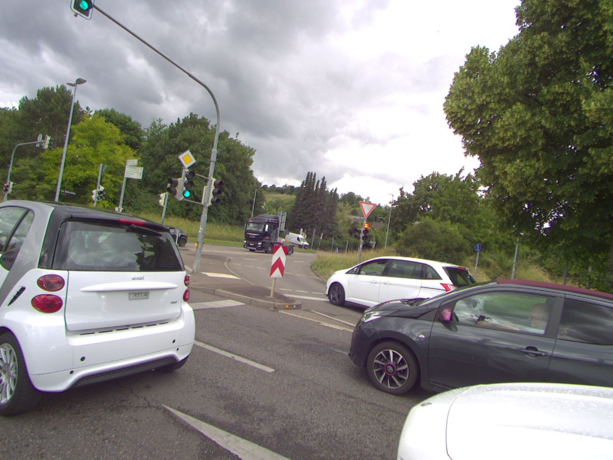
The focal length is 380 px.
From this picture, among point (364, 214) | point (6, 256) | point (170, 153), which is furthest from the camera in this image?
point (170, 153)

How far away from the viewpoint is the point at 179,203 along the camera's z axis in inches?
2154

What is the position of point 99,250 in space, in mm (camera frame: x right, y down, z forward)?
(-1849, 180, 3347)

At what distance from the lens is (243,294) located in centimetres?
892

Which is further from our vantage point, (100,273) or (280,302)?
(280,302)

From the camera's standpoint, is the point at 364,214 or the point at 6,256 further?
the point at 364,214

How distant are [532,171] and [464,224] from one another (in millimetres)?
25226

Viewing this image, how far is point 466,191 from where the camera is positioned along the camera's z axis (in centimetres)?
3397

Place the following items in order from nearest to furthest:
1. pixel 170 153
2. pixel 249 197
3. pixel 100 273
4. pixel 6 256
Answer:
pixel 6 256 < pixel 100 273 < pixel 170 153 < pixel 249 197

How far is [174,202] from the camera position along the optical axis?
54005mm

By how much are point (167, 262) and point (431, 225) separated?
85.5 ft

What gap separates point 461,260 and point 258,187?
52.3 meters

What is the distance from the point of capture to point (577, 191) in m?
9.53

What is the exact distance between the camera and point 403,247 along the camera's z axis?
87.5 ft

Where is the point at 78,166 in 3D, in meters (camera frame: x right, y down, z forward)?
(-27.25, -7.24, 45.00)

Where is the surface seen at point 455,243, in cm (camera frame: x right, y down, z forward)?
(1027, 93, 2616)

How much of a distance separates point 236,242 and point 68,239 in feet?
158

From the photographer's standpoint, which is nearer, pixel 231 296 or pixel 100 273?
pixel 100 273

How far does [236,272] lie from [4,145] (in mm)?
50368

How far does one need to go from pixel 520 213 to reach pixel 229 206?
5387 cm

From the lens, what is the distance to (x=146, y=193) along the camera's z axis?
177 feet

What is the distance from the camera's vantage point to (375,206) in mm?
17993

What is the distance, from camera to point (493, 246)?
105 feet
